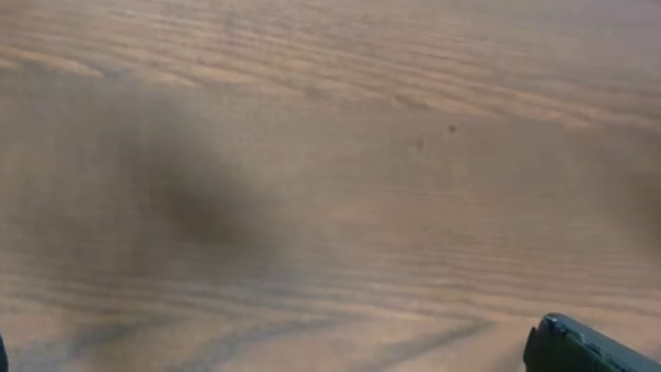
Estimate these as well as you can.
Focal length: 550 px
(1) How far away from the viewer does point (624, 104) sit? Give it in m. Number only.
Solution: 0.563
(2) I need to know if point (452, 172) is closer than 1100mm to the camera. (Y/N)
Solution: Y
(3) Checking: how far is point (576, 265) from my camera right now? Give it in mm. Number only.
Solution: 456
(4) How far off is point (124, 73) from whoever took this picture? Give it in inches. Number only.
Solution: 16.1
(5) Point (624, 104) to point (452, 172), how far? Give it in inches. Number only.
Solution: 8.7
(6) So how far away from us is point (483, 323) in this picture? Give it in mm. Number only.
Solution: 408
